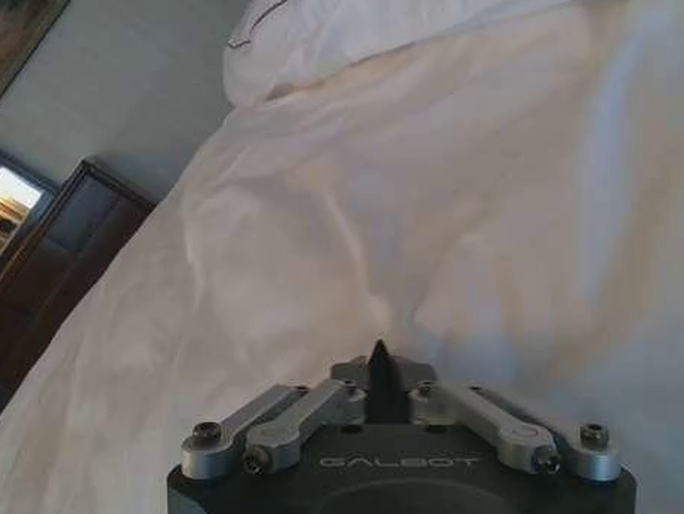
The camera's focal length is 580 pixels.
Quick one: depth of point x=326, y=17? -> From the lens, point x=326, y=17 is about 56.7 cm away.
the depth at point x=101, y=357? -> The range from the camera to point x=101, y=357 is 76.3 cm.
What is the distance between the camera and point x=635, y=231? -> By my estimate, point x=635, y=231 is 17.7 cm from the camera.
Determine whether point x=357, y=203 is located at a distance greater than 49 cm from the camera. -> No.
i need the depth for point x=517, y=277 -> Point x=517, y=277 lies at roughly 21.1 cm from the camera.
